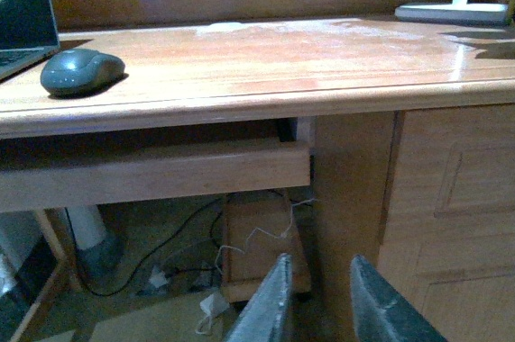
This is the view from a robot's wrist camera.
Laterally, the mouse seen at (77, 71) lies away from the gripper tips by 21.0 cm left.
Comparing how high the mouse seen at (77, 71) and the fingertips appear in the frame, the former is higher.
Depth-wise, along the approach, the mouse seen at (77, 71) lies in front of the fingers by 27.1 cm.
